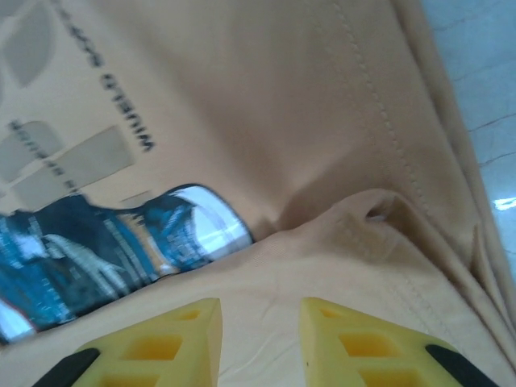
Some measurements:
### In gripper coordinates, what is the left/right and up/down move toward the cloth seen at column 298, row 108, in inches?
0.5 to the right / 2.1 up

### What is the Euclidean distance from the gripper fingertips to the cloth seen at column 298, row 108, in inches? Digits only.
2.5

